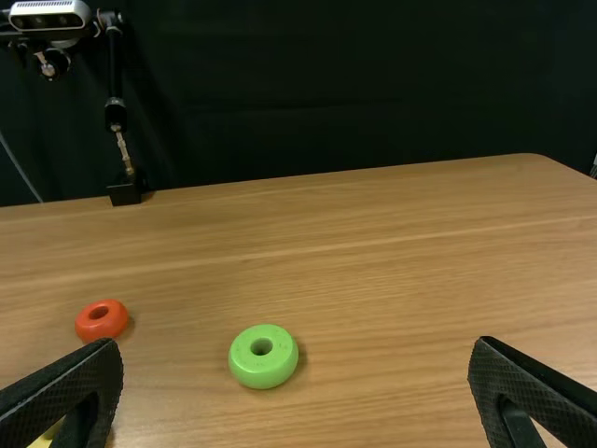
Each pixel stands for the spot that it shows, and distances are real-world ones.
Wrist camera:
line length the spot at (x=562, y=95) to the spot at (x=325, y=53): 18.3 inches
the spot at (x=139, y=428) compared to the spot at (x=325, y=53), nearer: The spot at (x=139, y=428)
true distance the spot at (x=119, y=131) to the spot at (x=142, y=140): 5.6 inches
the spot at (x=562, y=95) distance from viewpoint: 27.1 inches
